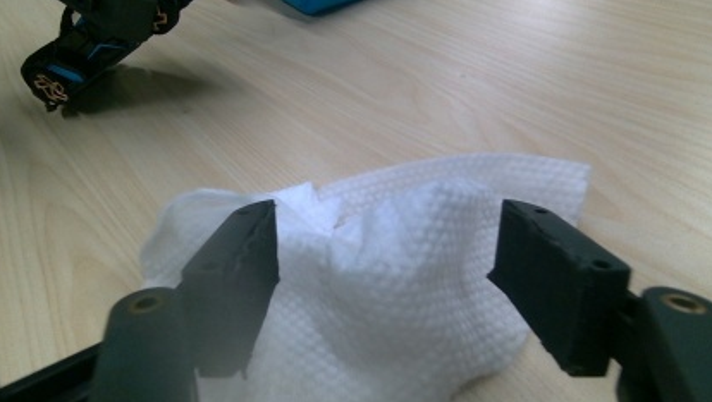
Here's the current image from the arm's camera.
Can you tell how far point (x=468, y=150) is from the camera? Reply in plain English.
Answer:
The estimated depth of point (x=468, y=150) from the camera is 7.0 inches.
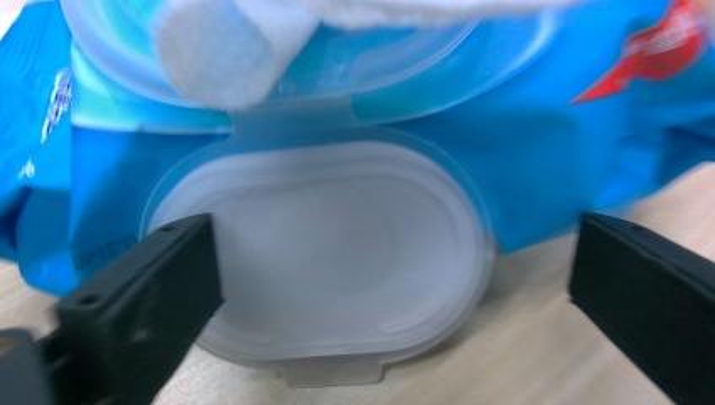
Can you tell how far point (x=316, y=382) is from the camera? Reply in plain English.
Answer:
The estimated depth of point (x=316, y=382) from the camera is 3.7 inches.
